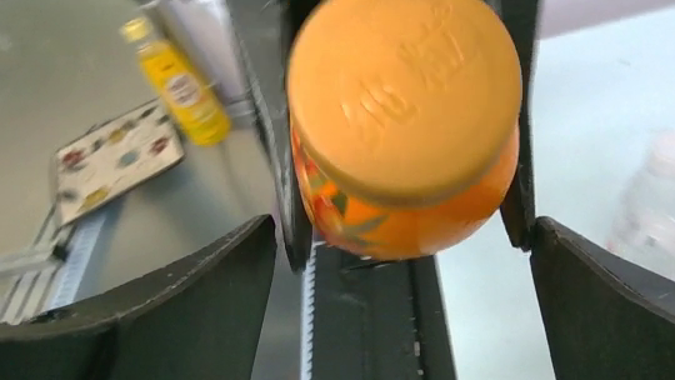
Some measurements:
Measured from the fingertips, the orange cap @ (403, 90) is 3 inches away.
